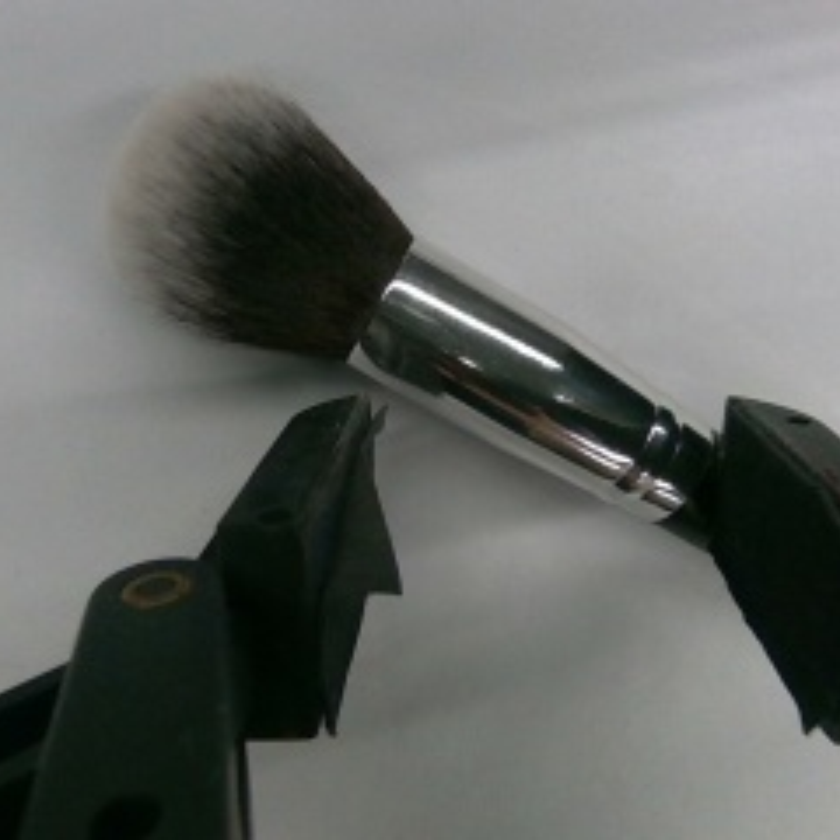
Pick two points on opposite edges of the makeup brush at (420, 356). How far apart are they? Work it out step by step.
Actual span ≈ 8.1 cm
Opposite edges: (135, 132), (591, 491)
Apparent span = √((591 − 135)² + (491 − 132)²) = 580 px
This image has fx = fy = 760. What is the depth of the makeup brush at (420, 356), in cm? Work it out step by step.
Distance from the camera = focal length × actual span ÷ apparent span = 760 × 8.1 ÷ 580 = 10.6 cm
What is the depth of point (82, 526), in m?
0.11
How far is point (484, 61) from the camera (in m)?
0.12
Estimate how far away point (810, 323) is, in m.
0.13
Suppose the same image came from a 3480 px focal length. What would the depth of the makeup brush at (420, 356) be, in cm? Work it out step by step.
Distance from the camera = focal length × actual span ÷ apparent span = 3480 × 8.1 ÷ 580 = 48.6 cm
